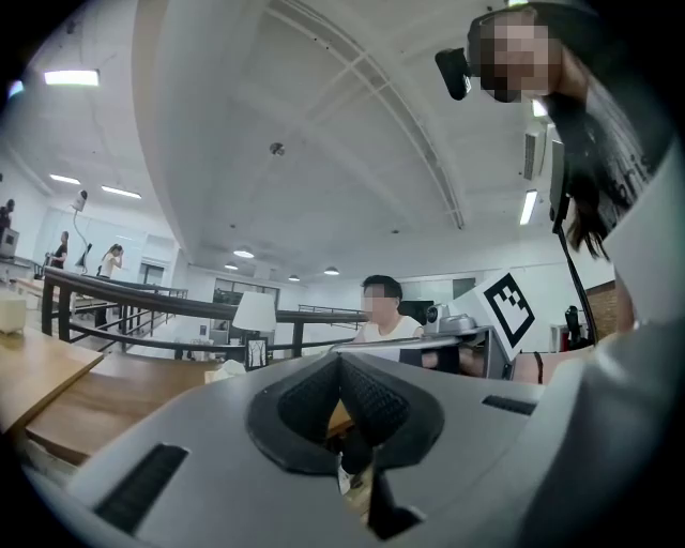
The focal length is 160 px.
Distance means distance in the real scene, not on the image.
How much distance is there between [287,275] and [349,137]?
5.72 metres

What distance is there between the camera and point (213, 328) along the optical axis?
17.993 feet

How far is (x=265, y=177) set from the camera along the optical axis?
9.030 ft

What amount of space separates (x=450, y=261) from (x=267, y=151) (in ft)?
16.75

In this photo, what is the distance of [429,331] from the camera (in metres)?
0.16

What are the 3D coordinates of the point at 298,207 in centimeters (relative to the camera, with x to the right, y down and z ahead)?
(-100.6, -157.6, 362.0)

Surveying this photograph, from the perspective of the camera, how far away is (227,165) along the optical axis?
2.37 meters

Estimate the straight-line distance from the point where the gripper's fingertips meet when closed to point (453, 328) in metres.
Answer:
0.09

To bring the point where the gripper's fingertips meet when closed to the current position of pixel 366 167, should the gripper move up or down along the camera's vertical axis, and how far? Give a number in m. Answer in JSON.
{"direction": "up", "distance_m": 1.944}

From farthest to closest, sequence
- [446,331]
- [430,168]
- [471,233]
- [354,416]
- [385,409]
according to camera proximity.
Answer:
[471,233] > [430,168] > [446,331] > [354,416] > [385,409]

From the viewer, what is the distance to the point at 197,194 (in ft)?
9.14

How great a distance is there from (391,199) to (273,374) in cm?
379.9

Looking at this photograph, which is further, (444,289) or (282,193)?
(444,289)

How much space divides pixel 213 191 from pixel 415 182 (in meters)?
4.35

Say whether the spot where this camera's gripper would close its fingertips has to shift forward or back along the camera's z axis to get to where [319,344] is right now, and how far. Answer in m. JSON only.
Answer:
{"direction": "forward", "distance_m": 1.050}

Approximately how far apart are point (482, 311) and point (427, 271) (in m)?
5.10

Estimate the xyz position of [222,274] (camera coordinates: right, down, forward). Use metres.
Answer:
(-5.009, 0.052, 5.970)

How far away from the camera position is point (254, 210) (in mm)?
3654

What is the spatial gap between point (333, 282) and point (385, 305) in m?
5.72

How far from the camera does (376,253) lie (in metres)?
5.41

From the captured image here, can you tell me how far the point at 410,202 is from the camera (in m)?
3.31

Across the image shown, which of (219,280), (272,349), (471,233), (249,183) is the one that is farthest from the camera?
(219,280)

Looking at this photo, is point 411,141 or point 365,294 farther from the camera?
point 411,141

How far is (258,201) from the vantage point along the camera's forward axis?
3395 mm

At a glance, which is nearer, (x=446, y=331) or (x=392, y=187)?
(x=446, y=331)

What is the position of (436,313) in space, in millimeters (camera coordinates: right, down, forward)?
(101, 42, 154)

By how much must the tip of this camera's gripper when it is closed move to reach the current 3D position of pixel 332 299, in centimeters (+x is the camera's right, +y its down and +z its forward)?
(-33.4, 98.1, 628.4)
